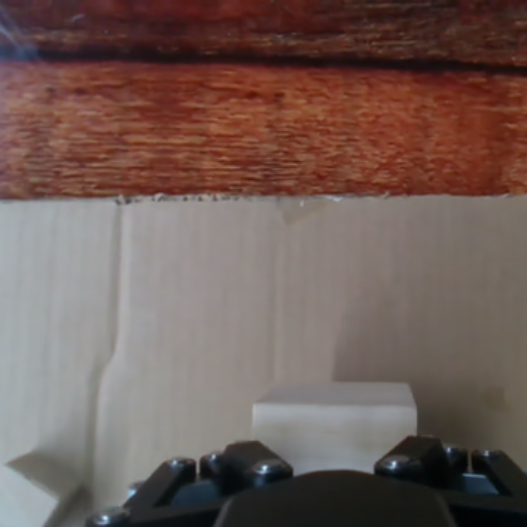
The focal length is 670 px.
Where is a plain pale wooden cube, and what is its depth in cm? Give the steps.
Pixel: (332, 425)
Edges: (253, 429), (415, 425)
Size in pixels = √((415 - 253)² + (429 - 425)²) = 162 px
Real size ≈ 5.9 cm
Depth = focal length × real size / size in pixels = 670 × 5.9 / 162 = 24.4 cm
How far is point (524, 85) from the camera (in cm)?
36.6
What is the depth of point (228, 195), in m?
0.351
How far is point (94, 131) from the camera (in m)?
0.354
